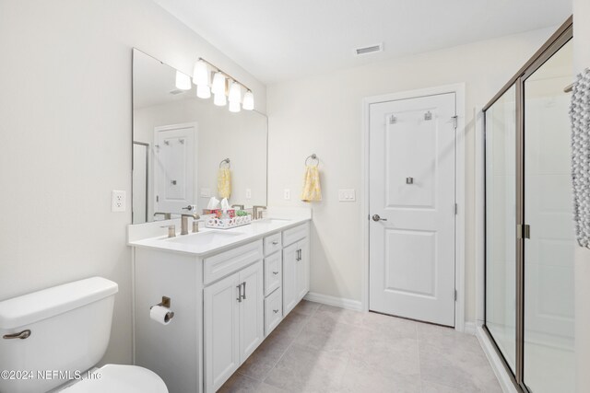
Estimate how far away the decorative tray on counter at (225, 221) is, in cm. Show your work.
Edge pixels: (204, 224), (251, 220)
True size ≈ 37.1 cm
Size in the image = √((251 − 204)² + (224 − 220)²) = 47 px
Focal length ≈ 260 px
Distance = focal length × true size / size in the image = 260 × 37.1 / 47 = 205.2 cm
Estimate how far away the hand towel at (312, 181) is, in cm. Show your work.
Edge pixels: (311, 165), (311, 201)
True size ≈ 36.4 cm
Size in the image = 201 − 165 = 36 px
Distance = focal length × true size / size in the image = 260 × 36.4 / 36 = 262.9 cm
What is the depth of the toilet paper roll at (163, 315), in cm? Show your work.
Edge pixels: (150, 308), (172, 319)
True size ≈ 11.7 cm
Size in the image = √((172 − 150)² + (319 − 308)²) = 25 px
Distance = focal length × true size / size in the image = 260 × 11.7 / 25 = 121.7 cm
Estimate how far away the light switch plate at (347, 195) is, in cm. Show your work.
Edge pixels: (338, 195), (355, 195)
True size ≈ 16.7 cm
Size in the image = 355 − 338 = 17 px
Distance = focal length × true size / size in the image = 260 × 16.7 / 17 = 255.4 cm
